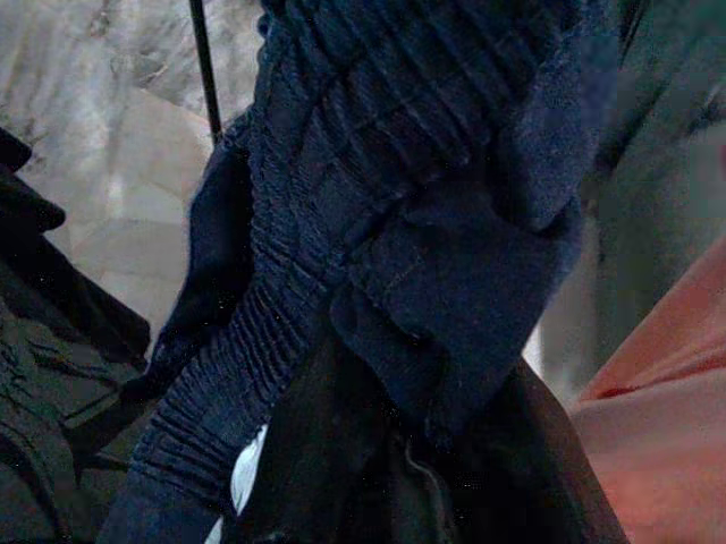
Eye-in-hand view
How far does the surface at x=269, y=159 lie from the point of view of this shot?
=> 0.077 meters
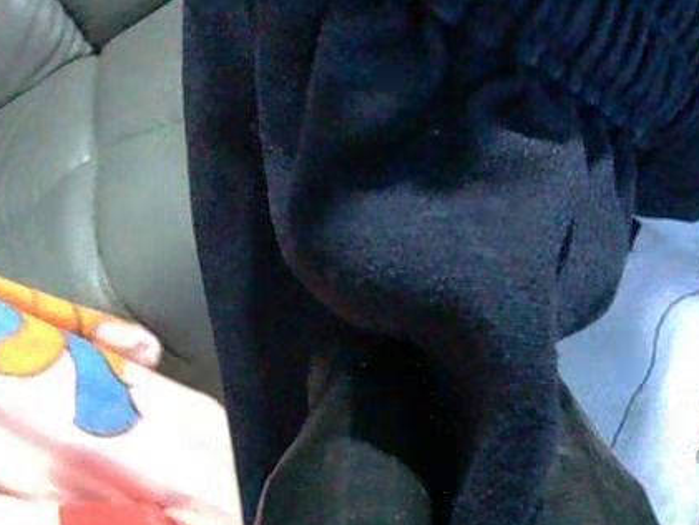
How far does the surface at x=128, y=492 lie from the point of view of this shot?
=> 0.493 meters
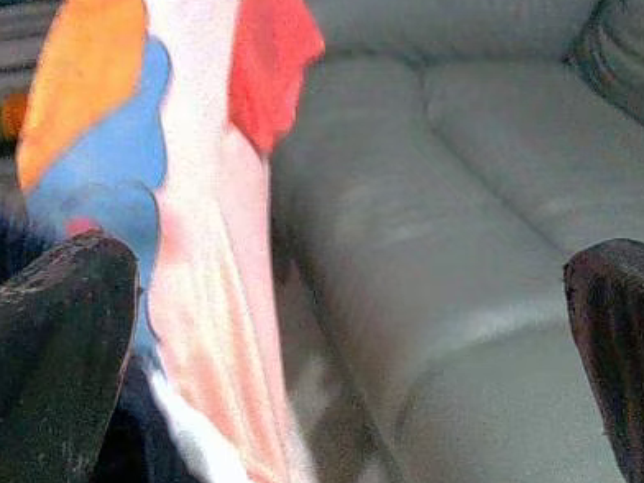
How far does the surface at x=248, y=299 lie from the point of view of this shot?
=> 0.558 meters
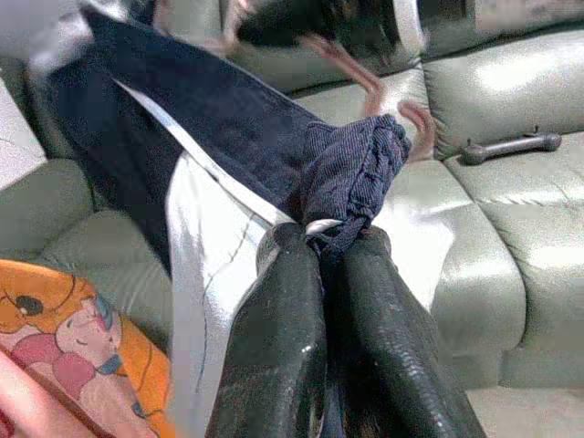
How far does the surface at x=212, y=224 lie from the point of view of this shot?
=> 0.138 meters
